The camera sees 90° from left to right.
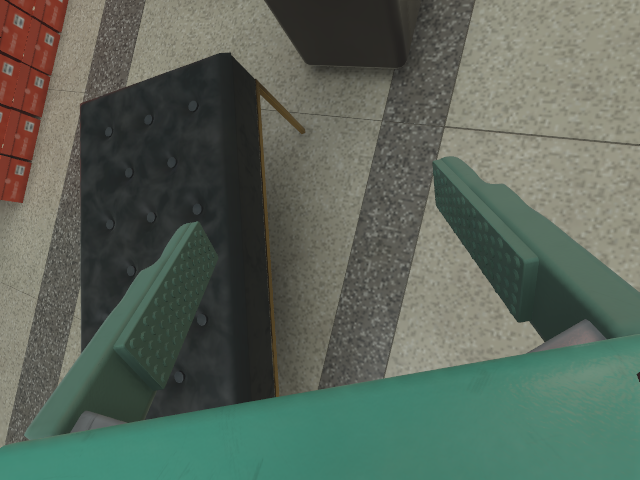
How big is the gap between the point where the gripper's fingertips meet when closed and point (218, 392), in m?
0.570

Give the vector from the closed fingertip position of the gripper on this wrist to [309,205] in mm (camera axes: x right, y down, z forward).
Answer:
(-32, -99, 893)

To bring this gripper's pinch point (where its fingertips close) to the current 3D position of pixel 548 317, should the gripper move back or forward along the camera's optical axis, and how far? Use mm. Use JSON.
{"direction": "back", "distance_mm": 69}

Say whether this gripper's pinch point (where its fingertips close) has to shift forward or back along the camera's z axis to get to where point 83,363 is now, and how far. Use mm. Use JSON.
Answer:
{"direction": "back", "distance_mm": 60}

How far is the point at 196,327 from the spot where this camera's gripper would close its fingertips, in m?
0.586

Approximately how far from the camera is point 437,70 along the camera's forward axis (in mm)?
932

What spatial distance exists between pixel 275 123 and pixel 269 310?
0.680 meters

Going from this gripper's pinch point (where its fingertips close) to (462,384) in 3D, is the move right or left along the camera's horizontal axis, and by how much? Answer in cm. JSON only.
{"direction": "right", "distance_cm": 2.1}

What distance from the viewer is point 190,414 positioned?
0.051m

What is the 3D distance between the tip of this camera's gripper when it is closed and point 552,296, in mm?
94

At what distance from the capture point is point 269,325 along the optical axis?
703 millimetres

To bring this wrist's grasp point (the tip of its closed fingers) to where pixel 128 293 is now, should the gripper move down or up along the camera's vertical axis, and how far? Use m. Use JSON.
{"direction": "down", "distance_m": 0.030}

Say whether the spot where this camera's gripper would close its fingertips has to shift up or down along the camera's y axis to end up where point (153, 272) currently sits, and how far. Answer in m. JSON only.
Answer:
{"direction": "down", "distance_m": 0.024}

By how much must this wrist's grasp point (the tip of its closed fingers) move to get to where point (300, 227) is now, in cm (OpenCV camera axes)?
(-6.2, -2.9, 89.8)

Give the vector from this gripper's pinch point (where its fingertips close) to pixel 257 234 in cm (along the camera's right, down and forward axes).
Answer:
(-13.4, 0.0, 55.2)

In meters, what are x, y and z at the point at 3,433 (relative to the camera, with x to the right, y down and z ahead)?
(-1.454, 0.889, 1.478)

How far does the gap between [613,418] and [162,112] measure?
81.2cm

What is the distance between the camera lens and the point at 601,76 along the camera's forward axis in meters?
0.796

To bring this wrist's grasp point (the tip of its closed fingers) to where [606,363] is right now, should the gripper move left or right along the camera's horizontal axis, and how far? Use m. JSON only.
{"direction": "right", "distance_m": 0.037}

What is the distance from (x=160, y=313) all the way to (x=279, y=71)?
1177mm
